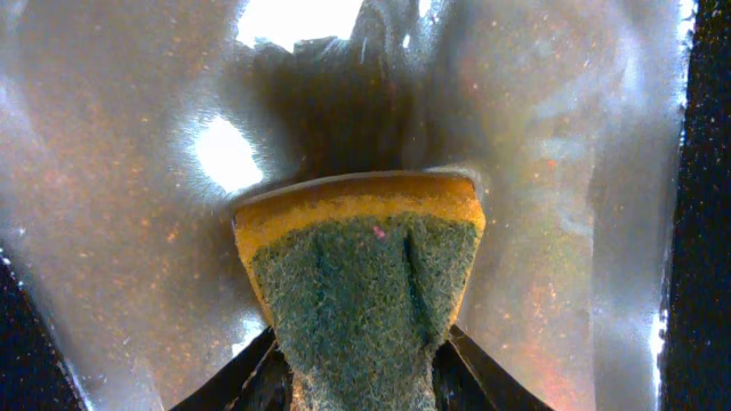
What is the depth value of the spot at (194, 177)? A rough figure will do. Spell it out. nine centimetres
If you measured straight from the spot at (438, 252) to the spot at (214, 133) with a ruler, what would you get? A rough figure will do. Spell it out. six centimetres
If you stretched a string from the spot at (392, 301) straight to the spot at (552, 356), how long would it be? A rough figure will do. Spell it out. seven centimetres
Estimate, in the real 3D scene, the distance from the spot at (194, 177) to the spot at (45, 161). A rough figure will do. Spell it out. three centimetres
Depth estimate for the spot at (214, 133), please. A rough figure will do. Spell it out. eight centimetres
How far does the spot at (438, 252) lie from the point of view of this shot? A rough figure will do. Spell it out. seven centimetres
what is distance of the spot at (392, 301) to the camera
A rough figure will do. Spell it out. seven centimetres
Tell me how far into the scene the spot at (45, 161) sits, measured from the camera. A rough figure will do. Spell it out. eight centimetres
